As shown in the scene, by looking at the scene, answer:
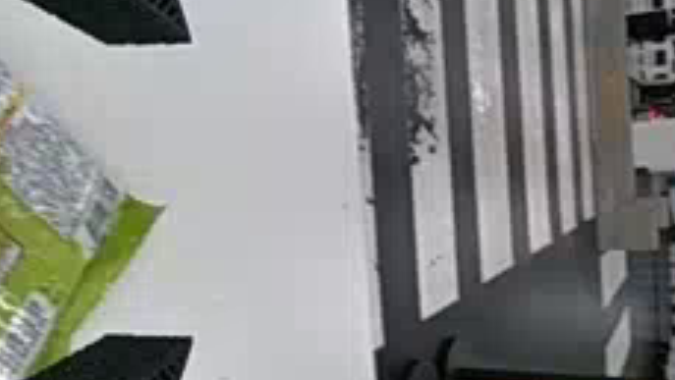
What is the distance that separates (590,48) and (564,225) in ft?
7.45

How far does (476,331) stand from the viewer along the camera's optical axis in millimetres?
3041

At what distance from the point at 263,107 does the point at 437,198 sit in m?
2.24

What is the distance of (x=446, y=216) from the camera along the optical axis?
2.78 meters

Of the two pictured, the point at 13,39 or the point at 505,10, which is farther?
the point at 505,10

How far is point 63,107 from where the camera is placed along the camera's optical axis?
36.7cm

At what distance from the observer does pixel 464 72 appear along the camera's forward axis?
3.04m

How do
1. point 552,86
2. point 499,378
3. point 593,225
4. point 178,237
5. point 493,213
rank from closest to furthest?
point 178,237, point 499,378, point 493,213, point 552,86, point 593,225

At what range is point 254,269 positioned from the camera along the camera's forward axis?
1.626 feet

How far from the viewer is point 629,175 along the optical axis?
689.8 centimetres

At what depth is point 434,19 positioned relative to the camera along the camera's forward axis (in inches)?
108.34

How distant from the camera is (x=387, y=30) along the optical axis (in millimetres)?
2361

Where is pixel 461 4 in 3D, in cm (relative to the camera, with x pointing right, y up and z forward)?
(60.2, 90.1, 305.0)

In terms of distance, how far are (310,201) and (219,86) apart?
0.14m

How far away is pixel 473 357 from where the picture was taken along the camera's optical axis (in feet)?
9.85

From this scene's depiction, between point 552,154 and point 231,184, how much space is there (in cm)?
439.5

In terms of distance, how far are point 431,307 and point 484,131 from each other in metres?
1.09

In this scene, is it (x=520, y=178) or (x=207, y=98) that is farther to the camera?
(x=520, y=178)

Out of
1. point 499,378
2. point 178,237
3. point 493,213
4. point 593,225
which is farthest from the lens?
point 593,225

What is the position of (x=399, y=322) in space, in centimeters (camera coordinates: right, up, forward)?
(23.1, -48.8, 234.7)

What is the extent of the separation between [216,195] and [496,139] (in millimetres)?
3122

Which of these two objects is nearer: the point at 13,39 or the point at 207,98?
the point at 13,39

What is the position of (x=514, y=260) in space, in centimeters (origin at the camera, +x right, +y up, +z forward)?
(102.7, -41.1, 362.8)
